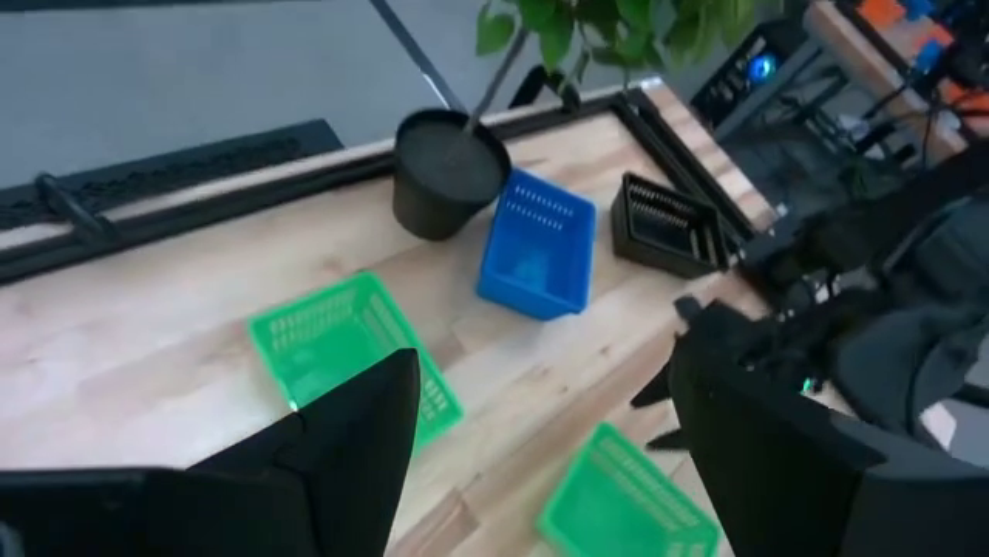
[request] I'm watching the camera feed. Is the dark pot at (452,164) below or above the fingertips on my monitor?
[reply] above
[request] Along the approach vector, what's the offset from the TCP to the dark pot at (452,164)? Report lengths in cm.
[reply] 42.1 cm
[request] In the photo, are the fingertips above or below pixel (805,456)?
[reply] above
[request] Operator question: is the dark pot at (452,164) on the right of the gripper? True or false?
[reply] false
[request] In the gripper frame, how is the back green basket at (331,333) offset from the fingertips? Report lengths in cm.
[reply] left: 16.5 cm, down: 14.3 cm, forward: 31.6 cm
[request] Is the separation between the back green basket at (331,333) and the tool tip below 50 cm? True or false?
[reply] true
